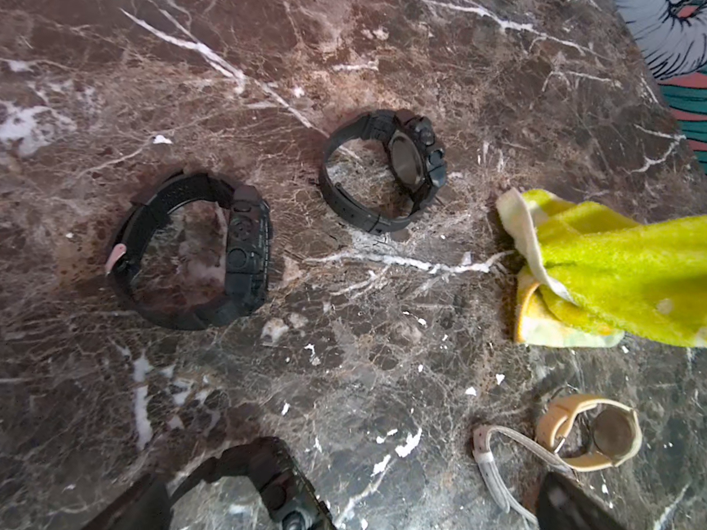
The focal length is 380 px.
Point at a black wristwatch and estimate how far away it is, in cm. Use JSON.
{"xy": [184, 187], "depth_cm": 19.4}
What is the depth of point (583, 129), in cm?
41.2
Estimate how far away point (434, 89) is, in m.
0.331
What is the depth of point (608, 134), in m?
0.431
